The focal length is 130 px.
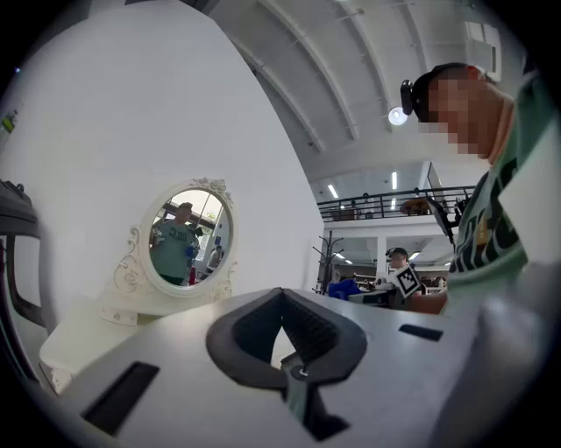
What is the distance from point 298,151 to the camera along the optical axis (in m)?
5.359

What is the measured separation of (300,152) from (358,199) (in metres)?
3.264

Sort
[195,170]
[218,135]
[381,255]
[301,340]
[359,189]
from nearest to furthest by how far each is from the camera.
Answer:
[301,340]
[195,170]
[218,135]
[381,255]
[359,189]

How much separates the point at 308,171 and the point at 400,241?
14.500ft

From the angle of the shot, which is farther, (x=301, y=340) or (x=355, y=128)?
(x=355, y=128)

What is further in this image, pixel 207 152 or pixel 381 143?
pixel 381 143

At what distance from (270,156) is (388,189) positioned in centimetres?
614.8

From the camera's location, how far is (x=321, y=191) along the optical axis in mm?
5973

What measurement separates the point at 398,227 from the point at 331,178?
3369 mm

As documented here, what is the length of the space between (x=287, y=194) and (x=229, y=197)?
69.4 cm

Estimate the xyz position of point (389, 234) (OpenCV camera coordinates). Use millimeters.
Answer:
(2836, 271, 2868)

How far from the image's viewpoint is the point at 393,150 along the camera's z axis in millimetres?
3864

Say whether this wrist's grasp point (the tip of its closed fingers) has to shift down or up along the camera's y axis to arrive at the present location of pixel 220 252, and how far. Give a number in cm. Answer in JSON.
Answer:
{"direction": "down", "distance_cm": 13.5}

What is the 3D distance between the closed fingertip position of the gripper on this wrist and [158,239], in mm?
757

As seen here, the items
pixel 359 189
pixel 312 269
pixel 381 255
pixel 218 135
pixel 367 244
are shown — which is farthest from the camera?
pixel 359 189

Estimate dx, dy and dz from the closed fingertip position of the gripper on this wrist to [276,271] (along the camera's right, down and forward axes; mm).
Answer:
(-46, 382, 1040)

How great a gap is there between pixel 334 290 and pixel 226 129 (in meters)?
1.168

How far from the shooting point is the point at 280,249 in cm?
122.0

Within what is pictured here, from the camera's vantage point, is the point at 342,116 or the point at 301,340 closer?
the point at 301,340

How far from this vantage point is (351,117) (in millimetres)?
3775

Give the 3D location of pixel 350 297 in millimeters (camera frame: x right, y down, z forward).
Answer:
(171, 183, 278)

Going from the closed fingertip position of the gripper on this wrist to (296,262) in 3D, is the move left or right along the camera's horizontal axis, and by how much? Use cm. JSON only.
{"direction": "right", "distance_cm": 16.9}

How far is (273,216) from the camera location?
1.172 metres

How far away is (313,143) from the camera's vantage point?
4.951 metres

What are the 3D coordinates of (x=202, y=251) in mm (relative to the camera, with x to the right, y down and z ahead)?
(-470, 169, 722)

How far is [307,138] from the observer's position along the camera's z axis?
487.6cm

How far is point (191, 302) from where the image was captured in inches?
23.24
